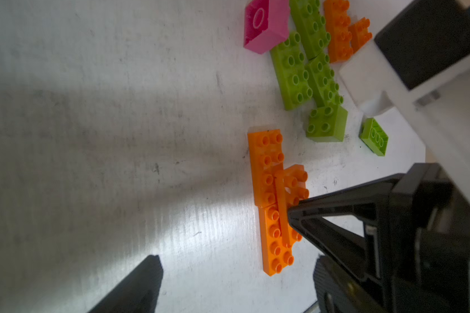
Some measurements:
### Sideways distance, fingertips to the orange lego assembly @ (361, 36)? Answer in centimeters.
16.1 centimeters right

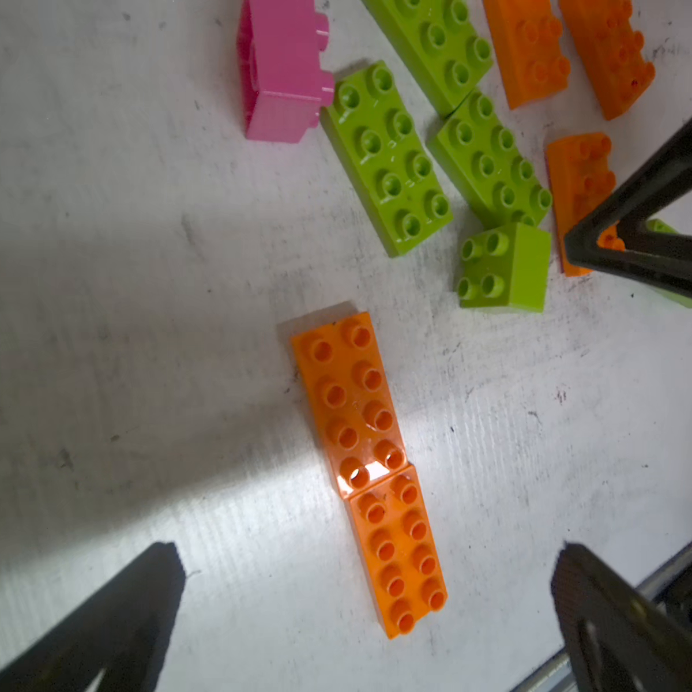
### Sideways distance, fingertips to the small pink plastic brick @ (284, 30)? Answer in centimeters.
2.4 centimeters left

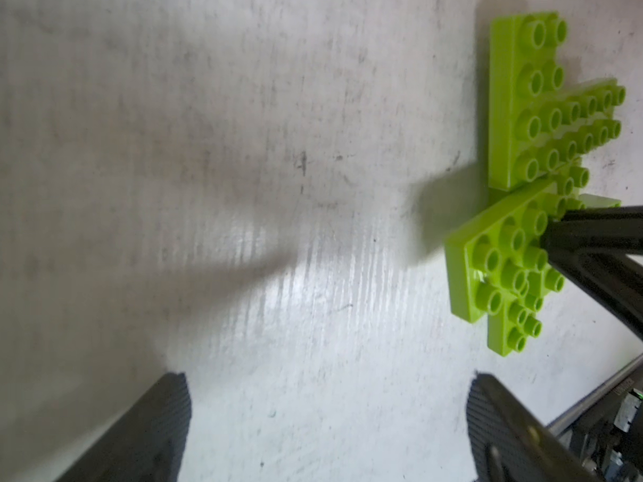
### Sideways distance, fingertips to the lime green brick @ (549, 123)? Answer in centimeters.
8.9 centimeters right

